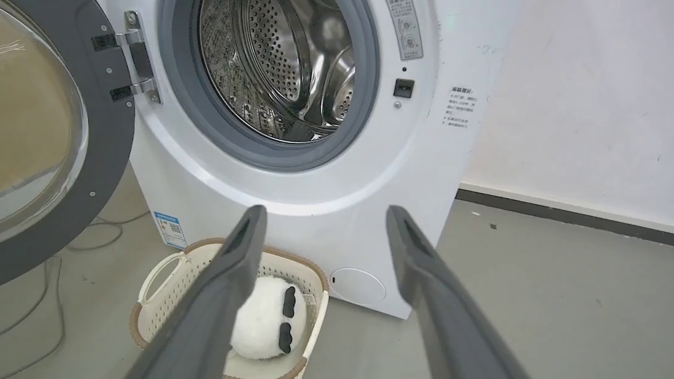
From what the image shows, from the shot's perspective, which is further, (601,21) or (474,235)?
(474,235)

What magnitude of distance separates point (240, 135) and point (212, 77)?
0.129 meters

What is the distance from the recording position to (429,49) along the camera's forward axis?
0.352 meters

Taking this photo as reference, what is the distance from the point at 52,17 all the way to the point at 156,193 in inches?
14.29

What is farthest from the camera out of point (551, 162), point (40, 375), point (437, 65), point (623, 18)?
point (551, 162)

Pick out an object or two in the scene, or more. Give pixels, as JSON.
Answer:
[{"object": "thin cable", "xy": [62, 329]}]

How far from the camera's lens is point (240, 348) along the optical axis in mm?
498

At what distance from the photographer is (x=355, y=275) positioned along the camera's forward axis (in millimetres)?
582

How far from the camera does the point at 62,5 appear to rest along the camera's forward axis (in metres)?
0.344

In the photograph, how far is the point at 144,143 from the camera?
1.807 feet

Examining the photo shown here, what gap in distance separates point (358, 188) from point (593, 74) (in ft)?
2.218

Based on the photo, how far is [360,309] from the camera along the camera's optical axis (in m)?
0.663

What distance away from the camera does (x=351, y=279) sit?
593mm

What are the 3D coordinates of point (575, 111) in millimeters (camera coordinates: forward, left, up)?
(778, -602, 196)

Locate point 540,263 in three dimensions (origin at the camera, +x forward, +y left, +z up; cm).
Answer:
(81.5, -54.3, -19.8)

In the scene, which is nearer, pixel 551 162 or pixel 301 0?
pixel 301 0

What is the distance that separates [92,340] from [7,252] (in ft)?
0.979

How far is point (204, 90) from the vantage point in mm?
528
